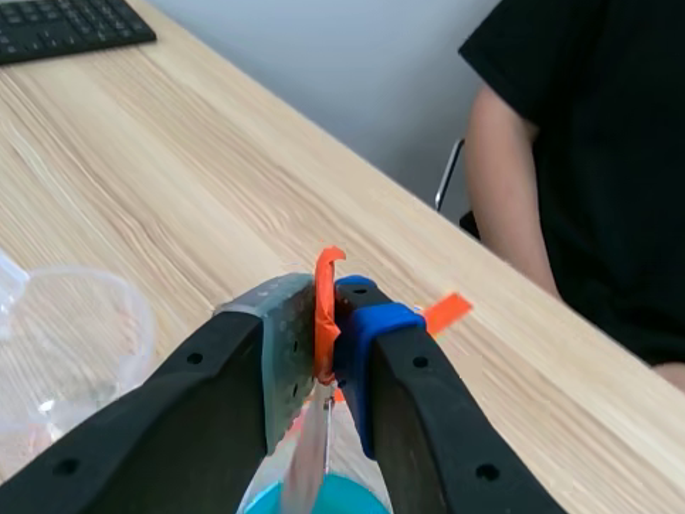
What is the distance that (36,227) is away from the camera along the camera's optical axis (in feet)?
1.411

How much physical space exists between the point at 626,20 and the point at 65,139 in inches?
21.03

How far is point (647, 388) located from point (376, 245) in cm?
23.1

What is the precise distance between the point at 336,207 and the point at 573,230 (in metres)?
0.277

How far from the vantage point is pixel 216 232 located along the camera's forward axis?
1.471ft

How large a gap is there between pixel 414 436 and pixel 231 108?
0.557m

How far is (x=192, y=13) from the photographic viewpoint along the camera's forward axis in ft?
2.570

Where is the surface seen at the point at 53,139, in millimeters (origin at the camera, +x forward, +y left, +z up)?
(513, 257, 104)

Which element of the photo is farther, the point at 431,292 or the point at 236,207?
the point at 236,207

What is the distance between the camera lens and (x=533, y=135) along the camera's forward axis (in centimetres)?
64.7

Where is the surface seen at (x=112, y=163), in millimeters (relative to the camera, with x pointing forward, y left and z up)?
(497, 199, 81)

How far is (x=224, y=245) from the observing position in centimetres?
44.0

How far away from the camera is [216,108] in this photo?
0.585m

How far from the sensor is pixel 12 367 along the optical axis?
32.9 centimetres

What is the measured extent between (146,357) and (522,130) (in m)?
0.519

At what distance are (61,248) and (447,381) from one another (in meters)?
0.401

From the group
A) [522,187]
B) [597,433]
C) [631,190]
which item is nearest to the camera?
[597,433]

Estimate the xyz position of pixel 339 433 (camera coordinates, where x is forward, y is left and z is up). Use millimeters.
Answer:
(330, 2, -107)

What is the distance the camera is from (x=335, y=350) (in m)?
0.120

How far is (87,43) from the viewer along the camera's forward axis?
2.069 ft

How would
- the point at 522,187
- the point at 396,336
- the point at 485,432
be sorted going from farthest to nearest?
the point at 522,187 > the point at 396,336 > the point at 485,432

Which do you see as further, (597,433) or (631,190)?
(631,190)

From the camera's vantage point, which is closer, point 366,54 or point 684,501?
point 684,501
